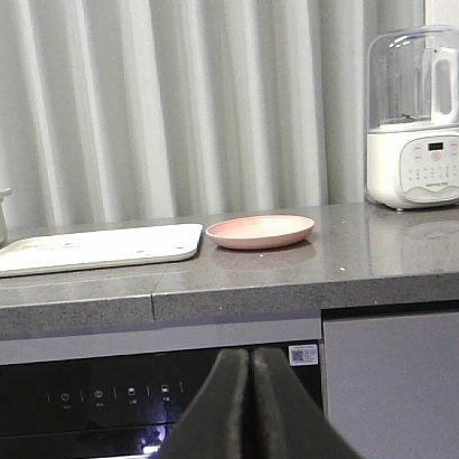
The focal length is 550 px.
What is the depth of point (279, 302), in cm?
74.5
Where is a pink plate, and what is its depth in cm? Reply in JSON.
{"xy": [247, 226], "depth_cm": 107.3}
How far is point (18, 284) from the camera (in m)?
0.852
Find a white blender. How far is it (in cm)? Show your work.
Position in the image: (420, 159)
Edge pixels: (418, 28), (418, 207)
Size in pixels = 207 - 28 = 179 px
Physical size ≈ 36.1 cm
Depth = focal length × physical size / size in pixels = 550 × 36.1 / 179 = 110.9 cm
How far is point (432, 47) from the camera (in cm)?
112.9
